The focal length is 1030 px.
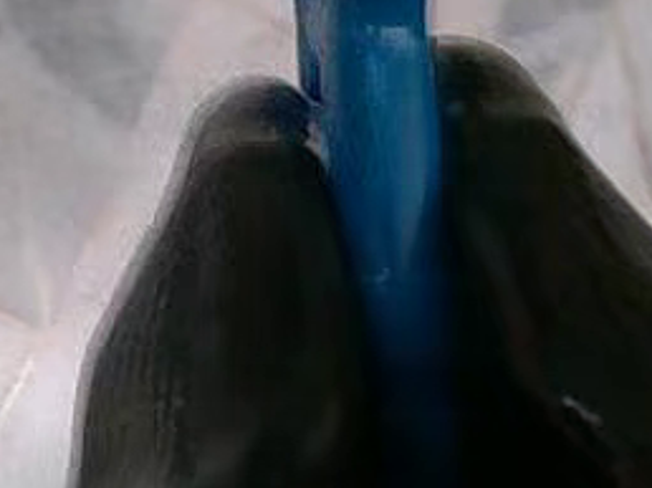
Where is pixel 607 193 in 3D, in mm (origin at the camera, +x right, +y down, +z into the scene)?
(19, -4, 72)

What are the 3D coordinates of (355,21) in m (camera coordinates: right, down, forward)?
(0.002, -0.015, 0.069)

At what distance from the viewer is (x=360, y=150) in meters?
0.070

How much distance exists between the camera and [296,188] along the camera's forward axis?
0.229ft

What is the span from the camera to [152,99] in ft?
2.681

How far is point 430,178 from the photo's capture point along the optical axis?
0.228ft

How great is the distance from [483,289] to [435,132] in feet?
0.040

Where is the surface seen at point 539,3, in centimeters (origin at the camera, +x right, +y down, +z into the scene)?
(19.2, -21.7, 92.7)

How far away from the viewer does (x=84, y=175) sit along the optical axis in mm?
802

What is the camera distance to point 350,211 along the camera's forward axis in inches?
2.73

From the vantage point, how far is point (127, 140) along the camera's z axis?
81.2 cm

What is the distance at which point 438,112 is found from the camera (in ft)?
0.234

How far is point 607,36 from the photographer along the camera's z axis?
3.111 ft
